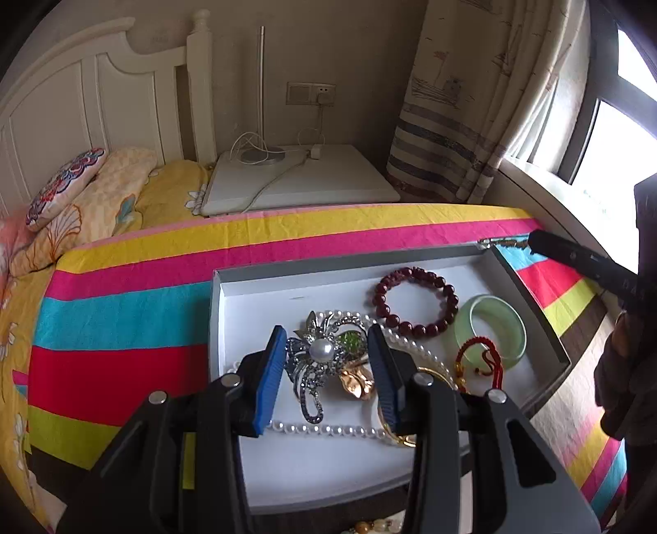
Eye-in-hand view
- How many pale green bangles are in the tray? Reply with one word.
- One
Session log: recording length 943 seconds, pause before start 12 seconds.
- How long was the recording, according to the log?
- 943 seconds
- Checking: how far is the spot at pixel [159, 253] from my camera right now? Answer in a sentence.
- The depth at the spot at pixel [159, 253] is 23.4 cm.
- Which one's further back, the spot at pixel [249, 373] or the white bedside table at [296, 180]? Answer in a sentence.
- Of the spot at pixel [249, 373] and the white bedside table at [296, 180], the more remote from the camera is the white bedside table at [296, 180].
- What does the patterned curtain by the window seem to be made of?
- Fabric
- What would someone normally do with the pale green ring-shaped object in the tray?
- Wear it on the wrist
